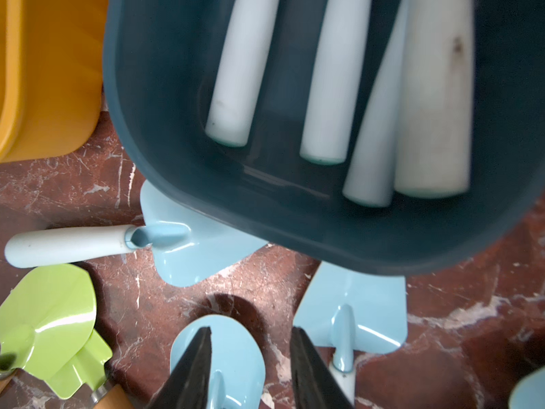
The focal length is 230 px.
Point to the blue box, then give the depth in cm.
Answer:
[156,159], 9.5 cm

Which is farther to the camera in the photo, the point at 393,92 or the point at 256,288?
the point at 256,288

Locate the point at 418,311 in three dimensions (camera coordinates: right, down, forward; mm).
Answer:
(100, 70, 171)

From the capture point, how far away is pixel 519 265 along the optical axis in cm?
16.2

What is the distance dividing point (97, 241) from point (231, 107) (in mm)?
120

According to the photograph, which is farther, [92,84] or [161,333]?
[161,333]

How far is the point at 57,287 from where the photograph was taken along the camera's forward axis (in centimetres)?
17.0

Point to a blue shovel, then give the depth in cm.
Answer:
[237,351], 16.7 cm

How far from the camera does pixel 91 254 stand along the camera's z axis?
0.473 ft

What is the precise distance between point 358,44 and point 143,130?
0.359 ft

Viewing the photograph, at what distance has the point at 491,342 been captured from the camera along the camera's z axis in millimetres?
173

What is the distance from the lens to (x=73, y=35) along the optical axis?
118 mm

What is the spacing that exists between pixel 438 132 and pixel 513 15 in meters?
0.070

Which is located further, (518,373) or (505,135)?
(518,373)

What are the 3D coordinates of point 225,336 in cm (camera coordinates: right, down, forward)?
(-3.5, 9.0, 16.5)

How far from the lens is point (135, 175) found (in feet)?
0.521

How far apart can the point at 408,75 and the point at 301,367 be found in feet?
0.373

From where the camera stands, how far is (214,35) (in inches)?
5.34

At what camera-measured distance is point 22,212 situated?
16.7 centimetres
